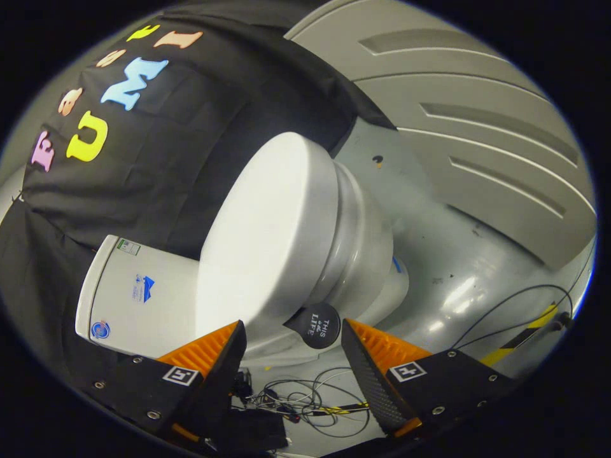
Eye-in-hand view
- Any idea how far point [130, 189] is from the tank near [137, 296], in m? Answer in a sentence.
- It's about 0.827 meters.
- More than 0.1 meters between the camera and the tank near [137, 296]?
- Yes.
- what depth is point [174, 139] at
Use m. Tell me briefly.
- Close to 0.767 meters.
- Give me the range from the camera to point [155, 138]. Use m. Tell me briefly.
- Maybe 0.715 meters.
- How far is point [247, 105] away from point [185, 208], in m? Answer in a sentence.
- The distance is about 0.716 meters.
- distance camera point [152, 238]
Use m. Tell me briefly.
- 0.976 meters, roughly.
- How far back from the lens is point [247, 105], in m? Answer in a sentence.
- It's 0.816 meters away.
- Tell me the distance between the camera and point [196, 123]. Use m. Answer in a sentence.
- It's about 0.768 meters away.
